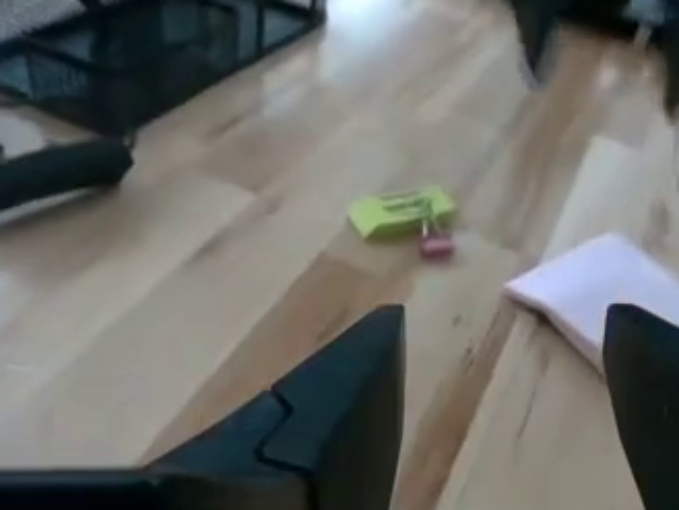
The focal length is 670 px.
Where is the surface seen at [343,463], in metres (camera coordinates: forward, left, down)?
(0.068, -0.001, 0.021)

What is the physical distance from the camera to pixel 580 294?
0.275 metres

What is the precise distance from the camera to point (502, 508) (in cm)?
20.9

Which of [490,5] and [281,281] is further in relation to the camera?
[490,5]

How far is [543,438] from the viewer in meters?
0.229

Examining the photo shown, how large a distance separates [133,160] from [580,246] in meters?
0.206

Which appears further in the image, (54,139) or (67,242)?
(54,139)

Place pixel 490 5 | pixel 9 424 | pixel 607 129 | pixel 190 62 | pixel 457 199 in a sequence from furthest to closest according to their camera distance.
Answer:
pixel 490 5
pixel 607 129
pixel 190 62
pixel 457 199
pixel 9 424

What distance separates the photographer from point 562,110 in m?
0.419

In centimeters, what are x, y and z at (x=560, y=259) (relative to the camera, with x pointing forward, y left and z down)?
(29.5, -10.1, 0.2)

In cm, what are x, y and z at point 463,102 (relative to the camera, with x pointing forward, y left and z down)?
(41.2, -7.8, -9.6)

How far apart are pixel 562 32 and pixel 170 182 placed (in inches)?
14.39

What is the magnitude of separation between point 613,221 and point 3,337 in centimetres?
27.1

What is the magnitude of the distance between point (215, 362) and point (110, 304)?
0.157ft

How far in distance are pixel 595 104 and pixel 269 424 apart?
42.4cm

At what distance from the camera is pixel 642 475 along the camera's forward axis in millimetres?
88

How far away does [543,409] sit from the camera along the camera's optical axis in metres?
0.238

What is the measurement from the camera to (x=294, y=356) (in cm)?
25.1

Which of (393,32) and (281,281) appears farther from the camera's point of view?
(393,32)

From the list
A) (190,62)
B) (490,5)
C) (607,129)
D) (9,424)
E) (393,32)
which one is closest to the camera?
(9,424)

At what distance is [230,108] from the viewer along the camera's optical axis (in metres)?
0.379

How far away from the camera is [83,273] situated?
0.901 feet

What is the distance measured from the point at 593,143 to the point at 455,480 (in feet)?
0.829
